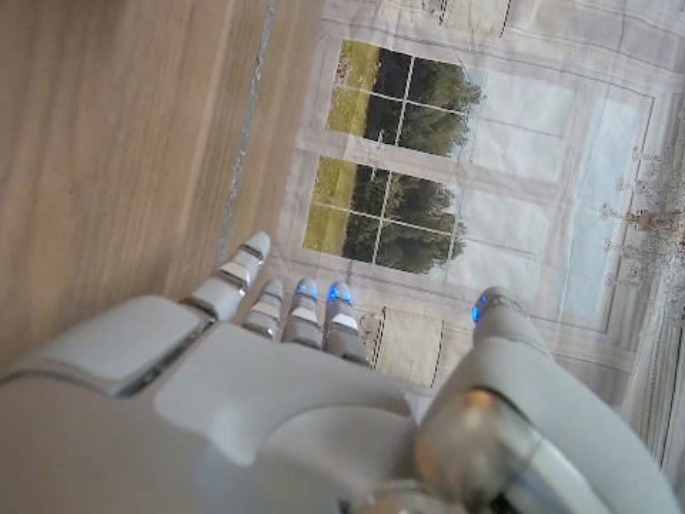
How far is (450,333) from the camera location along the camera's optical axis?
559mm

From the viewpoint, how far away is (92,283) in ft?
0.440

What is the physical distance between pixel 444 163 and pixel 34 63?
54.8 cm

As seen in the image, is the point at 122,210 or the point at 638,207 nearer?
the point at 122,210

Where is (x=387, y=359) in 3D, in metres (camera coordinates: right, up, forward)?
(0.078, -0.166, 0.552)

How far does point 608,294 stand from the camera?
57.7 cm

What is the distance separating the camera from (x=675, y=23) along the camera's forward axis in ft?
1.922

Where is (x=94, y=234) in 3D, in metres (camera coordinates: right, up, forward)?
(-0.104, 0.008, 0.130)

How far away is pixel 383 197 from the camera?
55.8 centimetres

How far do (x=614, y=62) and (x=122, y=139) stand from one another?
766 millimetres

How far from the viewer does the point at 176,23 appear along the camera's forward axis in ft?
0.518

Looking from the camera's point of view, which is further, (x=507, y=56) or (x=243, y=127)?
(x=507, y=56)

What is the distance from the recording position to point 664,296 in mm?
575

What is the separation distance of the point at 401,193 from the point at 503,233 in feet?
0.623

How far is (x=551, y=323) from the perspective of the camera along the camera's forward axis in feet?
1.869

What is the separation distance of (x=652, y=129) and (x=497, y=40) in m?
0.315

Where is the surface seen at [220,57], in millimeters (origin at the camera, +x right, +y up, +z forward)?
(-81, 121, 212)

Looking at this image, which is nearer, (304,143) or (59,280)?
(59,280)

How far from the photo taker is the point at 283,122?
0.432 m

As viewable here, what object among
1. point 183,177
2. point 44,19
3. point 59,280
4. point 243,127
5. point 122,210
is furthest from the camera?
point 243,127

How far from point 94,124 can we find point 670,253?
80.4 cm

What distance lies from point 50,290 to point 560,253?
0.672 meters

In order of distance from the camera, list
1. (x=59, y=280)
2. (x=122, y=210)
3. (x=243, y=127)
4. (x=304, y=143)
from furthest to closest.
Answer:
(x=304, y=143) → (x=243, y=127) → (x=122, y=210) → (x=59, y=280)
